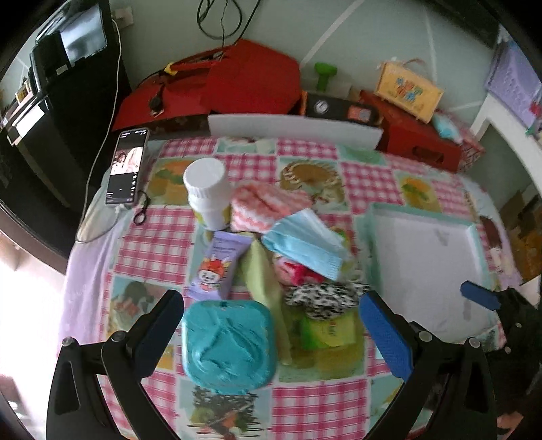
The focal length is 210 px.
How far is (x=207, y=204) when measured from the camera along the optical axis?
0.236 meters

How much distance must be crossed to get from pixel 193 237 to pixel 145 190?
151 millimetres

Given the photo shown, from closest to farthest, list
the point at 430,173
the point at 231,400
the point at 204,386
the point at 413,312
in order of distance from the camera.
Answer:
the point at 204,386 < the point at 231,400 < the point at 413,312 < the point at 430,173

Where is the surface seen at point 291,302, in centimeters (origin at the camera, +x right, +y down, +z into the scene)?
(2.2, 7.4, 21.3)

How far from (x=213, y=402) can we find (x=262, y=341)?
0.137 m

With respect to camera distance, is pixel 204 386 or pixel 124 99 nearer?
pixel 204 386

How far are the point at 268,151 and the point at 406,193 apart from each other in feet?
0.950

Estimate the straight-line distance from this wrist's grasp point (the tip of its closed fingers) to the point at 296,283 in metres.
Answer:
0.090

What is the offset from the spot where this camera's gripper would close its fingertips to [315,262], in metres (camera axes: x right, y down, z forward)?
(0.046, -0.004, 0.077)

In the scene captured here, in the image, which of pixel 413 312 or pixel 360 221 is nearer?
pixel 413 312

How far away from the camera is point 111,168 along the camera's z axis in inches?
12.11

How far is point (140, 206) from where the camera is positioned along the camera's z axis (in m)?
0.312

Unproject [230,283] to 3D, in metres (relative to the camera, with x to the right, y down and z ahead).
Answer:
(-0.049, 0.062, 0.248)

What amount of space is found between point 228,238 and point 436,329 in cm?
35.2

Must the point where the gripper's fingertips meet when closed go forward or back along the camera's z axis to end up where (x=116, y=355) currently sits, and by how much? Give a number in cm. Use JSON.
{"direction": "back", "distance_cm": 8.0}

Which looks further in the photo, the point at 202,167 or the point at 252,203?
the point at 252,203

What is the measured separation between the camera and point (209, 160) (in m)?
0.229

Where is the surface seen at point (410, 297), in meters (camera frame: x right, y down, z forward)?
(0.208, 0.096, 0.248)

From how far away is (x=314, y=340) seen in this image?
20.8cm

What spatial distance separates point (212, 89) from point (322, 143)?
264 millimetres

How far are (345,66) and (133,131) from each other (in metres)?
0.649

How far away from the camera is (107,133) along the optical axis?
1.238ft

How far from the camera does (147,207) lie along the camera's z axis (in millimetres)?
311

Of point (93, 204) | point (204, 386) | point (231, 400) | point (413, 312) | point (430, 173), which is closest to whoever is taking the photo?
point (204, 386)

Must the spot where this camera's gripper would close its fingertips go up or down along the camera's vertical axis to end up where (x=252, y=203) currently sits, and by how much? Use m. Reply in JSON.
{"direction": "up", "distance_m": 0.072}

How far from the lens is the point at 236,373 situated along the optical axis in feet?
0.453

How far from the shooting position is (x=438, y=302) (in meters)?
0.241
